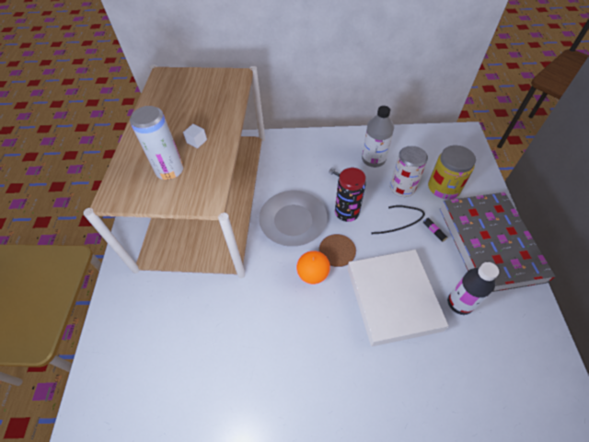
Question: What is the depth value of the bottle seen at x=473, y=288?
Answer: The depth is 70.0 centimetres.

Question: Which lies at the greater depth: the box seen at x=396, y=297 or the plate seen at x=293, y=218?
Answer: Probably the plate.

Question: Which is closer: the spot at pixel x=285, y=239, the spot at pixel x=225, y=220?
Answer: The spot at pixel x=225, y=220 is closer to the camera.

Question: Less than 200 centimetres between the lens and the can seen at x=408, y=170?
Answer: yes

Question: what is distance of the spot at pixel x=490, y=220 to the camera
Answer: Roughly 87.6 centimetres.

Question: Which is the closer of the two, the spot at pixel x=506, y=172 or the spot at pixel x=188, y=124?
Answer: Should be the spot at pixel x=188, y=124.

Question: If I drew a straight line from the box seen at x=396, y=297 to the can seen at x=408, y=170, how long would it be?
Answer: 29.7 centimetres or so.

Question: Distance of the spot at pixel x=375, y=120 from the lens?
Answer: The camera is 92.0 centimetres from the spot at pixel x=375, y=120.

